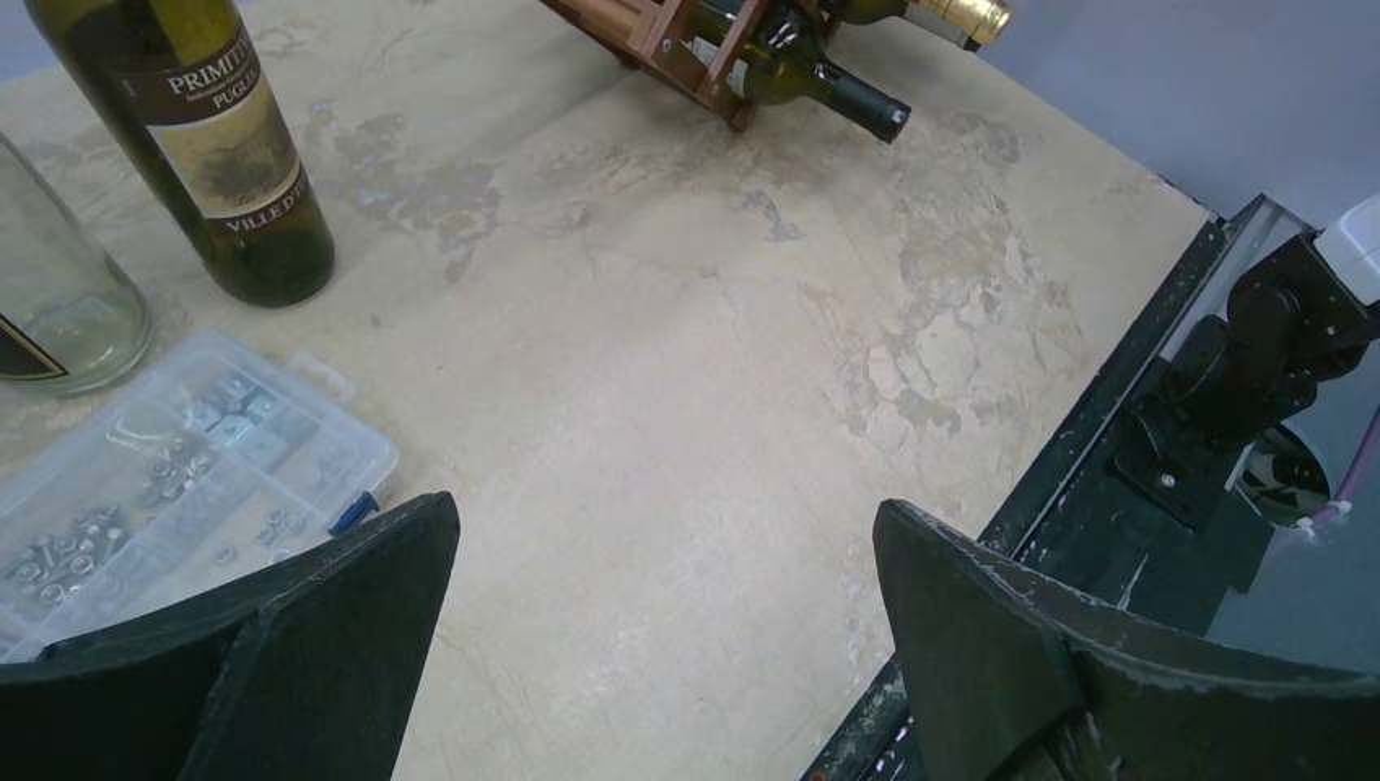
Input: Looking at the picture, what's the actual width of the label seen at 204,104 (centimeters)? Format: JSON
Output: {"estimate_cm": 5.6}
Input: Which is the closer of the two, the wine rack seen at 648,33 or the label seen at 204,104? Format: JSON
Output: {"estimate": "label"}
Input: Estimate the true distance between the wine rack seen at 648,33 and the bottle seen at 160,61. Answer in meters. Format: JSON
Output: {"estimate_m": 0.227}
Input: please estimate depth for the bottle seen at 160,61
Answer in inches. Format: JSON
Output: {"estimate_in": 11.7}
